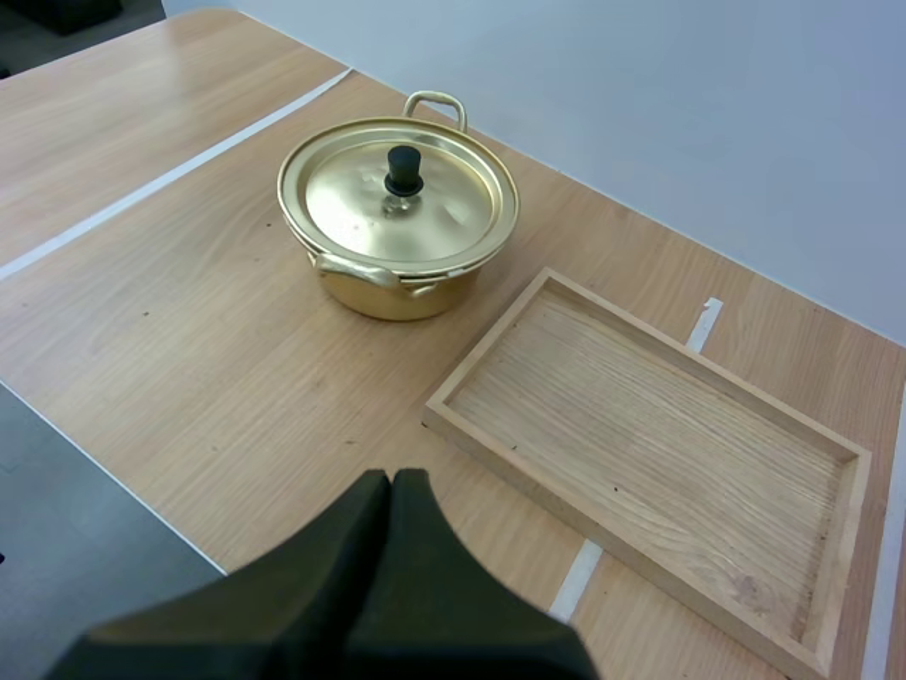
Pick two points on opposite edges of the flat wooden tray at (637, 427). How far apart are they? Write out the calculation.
Real size ≈ 26.0 cm
Opposite edges: (490, 330), (848, 578)
Size in the image = √((848 - 490)² + (578 - 330)²) = 436 px
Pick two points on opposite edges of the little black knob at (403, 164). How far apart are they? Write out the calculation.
Real size ≈ 3.4 cm
Opposite edges: (403, 145), (403, 197)
Size in the image = 197 - 145 = 52 px
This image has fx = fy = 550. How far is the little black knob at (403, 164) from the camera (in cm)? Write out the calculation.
Depth = focal length × real size / size in the image = 550 × 3.4 / 52 = 36.0 cm
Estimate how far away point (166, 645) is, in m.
0.043
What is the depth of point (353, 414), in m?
0.364
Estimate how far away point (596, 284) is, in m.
0.461
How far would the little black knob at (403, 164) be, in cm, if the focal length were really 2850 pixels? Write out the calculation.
Depth = focal length × real size / size in the image = 2850 × 3.4 / 52 = 186.3 cm
